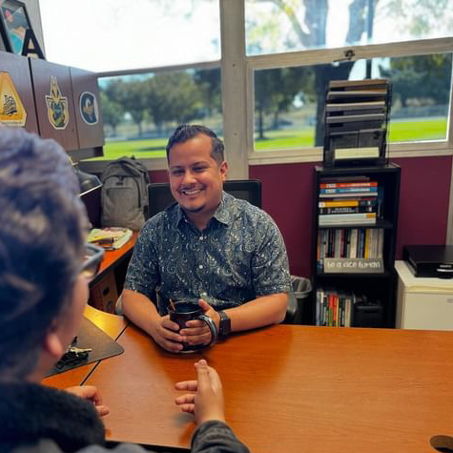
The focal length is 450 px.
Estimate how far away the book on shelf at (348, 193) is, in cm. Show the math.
Edge pixels: (319, 195), (378, 192)
Actual size ≈ 33.8 cm
Size in the image = √((378 - 319)² + (195 - 192)²) = 59 px
Distance from the camera = focal length · actual size / size in the image = 450 · 33.8 / 59 = 257.8 cm
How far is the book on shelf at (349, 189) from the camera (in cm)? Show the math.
Edge pixels: (320, 189), (377, 188)
Actual size ≈ 32.8 cm
Size in the image = √((377 - 320)² + (189 - 188)²) = 57 px
Distance from the camera = focal length · actual size / size in the image = 450 · 32.8 / 57 = 258.9 cm
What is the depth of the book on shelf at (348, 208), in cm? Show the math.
Edge pixels: (319, 207), (377, 206)
Actual size ≈ 34.2 cm
Size in the image = √((377 - 319)² + (207 - 206)²) = 58 px
Distance from the camera = focal length · actual size / size in the image = 450 · 34.2 / 58 = 265.3 cm
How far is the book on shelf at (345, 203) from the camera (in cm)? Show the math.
Edge pixels: (319, 204), (378, 201)
Actual size ≈ 34.4 cm
Size in the image = √((378 - 319)² + (204 - 201)²) = 59 px
Distance from the camera = focal length · actual size / size in the image = 450 · 34.4 / 59 = 262.4 cm
